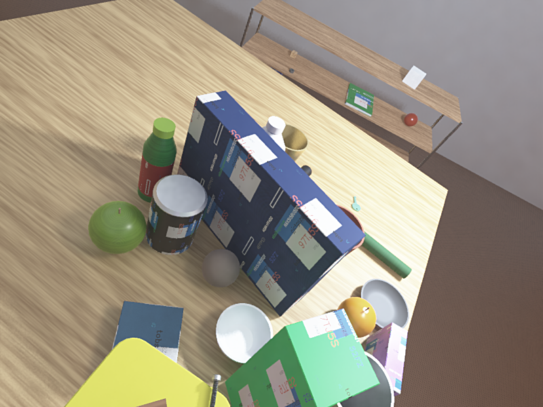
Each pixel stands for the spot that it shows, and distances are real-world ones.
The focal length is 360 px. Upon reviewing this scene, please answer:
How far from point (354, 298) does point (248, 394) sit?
23.4cm

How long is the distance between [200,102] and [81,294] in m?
0.302

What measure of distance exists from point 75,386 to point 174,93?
0.594 metres

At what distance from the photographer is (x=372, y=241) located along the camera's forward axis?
27.21 inches

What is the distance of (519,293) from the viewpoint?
219.3 cm

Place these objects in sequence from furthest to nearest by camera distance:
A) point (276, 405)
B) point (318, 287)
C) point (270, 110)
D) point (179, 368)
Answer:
1. point (270, 110)
2. point (318, 287)
3. point (276, 405)
4. point (179, 368)

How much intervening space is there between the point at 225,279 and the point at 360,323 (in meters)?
0.215

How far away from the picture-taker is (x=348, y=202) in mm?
776

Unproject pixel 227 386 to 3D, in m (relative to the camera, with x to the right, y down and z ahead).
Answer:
(-0.056, 0.235, 0.457)

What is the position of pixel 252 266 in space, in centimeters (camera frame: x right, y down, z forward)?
(-2.9, 9.7, 55.1)

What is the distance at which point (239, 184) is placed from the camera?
0.498 meters

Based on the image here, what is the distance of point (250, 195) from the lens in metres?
0.489

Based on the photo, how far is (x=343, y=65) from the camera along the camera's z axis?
8.822 feet

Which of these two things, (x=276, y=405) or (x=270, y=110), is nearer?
(x=276, y=405)

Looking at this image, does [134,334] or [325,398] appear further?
[134,334]

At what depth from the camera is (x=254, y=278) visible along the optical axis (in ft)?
1.835

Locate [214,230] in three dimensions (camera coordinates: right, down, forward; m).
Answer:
(-0.095, 0.045, 0.592)

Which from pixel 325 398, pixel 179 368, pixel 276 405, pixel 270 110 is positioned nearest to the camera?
pixel 179 368

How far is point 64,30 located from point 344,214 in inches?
29.71

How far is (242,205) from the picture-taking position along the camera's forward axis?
0.511 m

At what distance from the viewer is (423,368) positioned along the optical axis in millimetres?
1616

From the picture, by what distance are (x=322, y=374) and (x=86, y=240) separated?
1.270ft

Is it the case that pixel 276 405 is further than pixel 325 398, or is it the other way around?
pixel 276 405
